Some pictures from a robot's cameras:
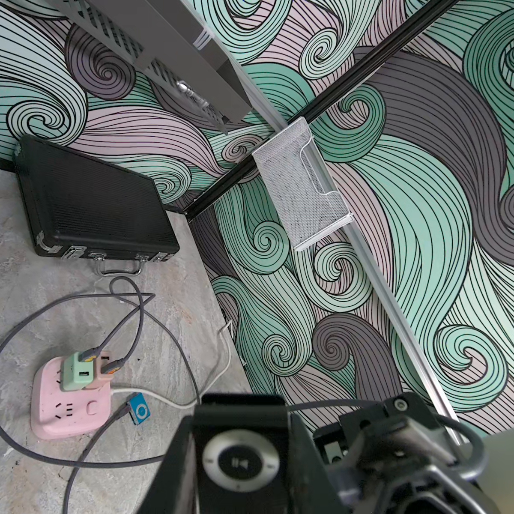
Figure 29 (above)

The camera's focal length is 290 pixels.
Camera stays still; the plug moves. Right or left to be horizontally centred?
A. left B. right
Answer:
B
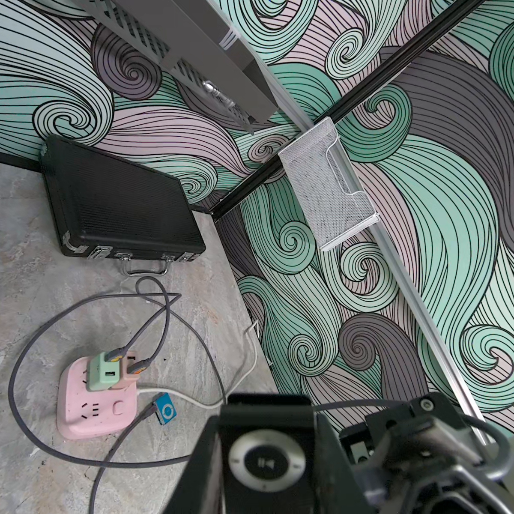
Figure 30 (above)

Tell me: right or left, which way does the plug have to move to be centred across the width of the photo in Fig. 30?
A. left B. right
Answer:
B
